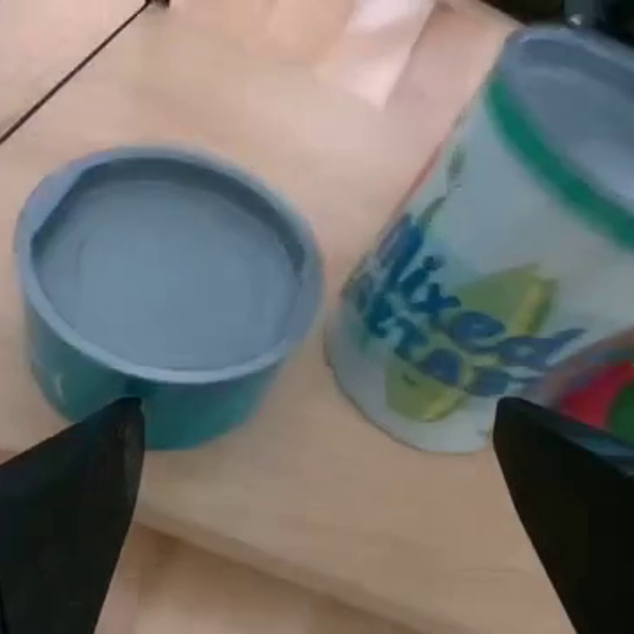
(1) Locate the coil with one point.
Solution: not visible
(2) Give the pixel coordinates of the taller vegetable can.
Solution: (x=543, y=265)
